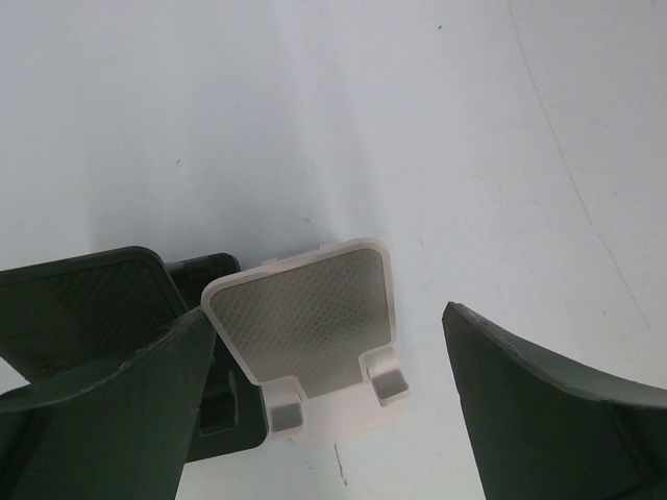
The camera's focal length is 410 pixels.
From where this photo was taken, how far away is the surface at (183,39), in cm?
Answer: 28 centimetres
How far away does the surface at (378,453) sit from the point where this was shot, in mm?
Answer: 237 millimetres
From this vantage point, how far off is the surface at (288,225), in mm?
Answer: 257 millimetres
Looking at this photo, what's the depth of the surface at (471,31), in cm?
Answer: 28 centimetres
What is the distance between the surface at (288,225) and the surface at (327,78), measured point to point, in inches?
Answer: 4 inches
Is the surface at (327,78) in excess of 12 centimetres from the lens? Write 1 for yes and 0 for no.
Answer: 1
